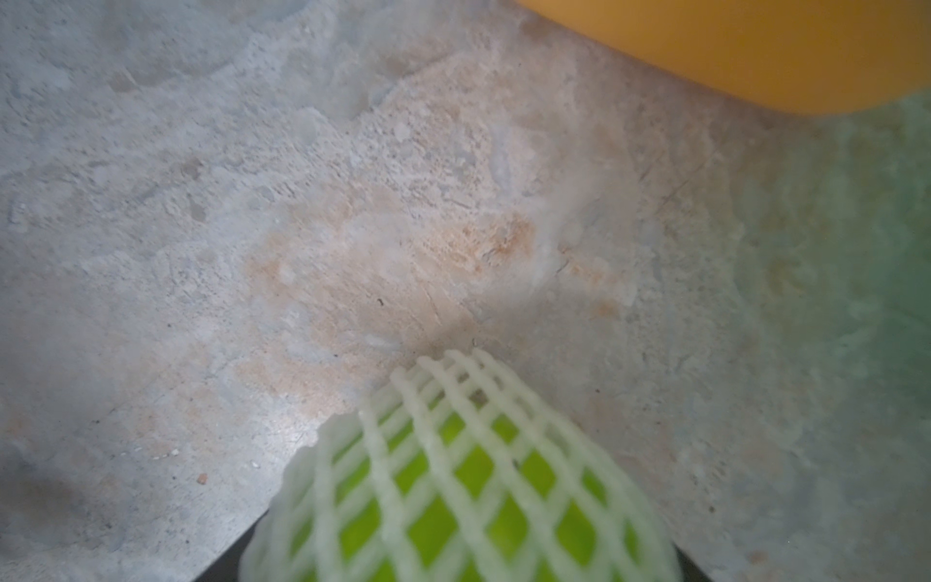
Operator: I need to center on the yellow tub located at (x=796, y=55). Shift left or right?
Robot: right
